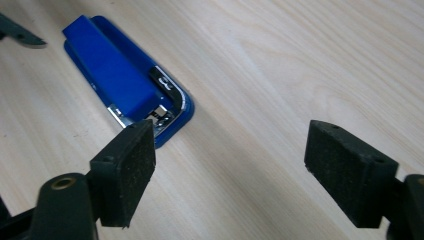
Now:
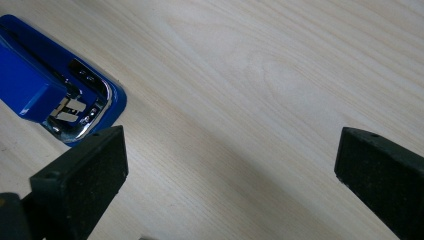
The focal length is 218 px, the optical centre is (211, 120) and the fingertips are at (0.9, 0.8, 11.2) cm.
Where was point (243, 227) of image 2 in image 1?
out of view
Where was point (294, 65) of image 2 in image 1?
[358, 105]
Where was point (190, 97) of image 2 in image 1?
[255, 118]
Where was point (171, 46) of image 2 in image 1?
[243, 67]
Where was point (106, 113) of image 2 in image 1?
[176, 120]
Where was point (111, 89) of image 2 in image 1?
[185, 99]
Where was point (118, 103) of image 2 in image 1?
[187, 113]
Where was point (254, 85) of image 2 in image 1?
[317, 117]
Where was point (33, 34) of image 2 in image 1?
[120, 37]
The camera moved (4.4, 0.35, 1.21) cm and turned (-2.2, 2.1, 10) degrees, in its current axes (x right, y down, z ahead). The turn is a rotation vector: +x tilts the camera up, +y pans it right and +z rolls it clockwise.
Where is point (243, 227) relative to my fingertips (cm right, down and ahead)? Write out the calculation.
In image 1: out of view, so can't triangulate
Depth ≈ 14.8 cm
Right of the camera = (x - centre x) · depth / focal length = (243 - 211) · 14.8 / 218 = 2.2 cm
Down from the camera = (y - centre y) · depth / focal length = (227 - 120) · 14.8 / 218 = 7.3 cm
Offset = (right, down, depth) - fingertips = (2.2, 7.3, 14.8) - (0.9, 0.8, 11.2) = (1.3, 6.5, 3.6) cm
Between the fingers? no
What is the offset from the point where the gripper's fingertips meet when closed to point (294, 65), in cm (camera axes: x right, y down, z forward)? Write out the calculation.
In image 1: (358, 105)
Lens distortion: small
With the camera's turn undone = (358, 105) rotated by (2.2, -2.1, -10) degrees = (342, 73)
Shift in x = 342 - 294 = 48 px
Pixels from centre = 342 - 211 = 131 px
Depth = (focal length · move right - pixels from centre · move ahead) / shift = (218 · 4.4 - 131 · 1.21) / 48 = (959.2 - 158.51) / 48 = 800.69 / 48 = 16.7 cm
Right of the camera = (x - centre x) · depth / focal length = (294 - 211) · 16.7 / 218 = 6.4 cm
Down from the camera = (y - centre y) · depth / focal length = (65 - 120) · 16.7 / 218 = -4.2 cm
Offset = (right, down, depth) - fingertips = (6.4, -4.2, 16.7) - (0.9, 0.8, 11.2) = (5.5, -5.0, 5.5) cm
Between the fingers? no
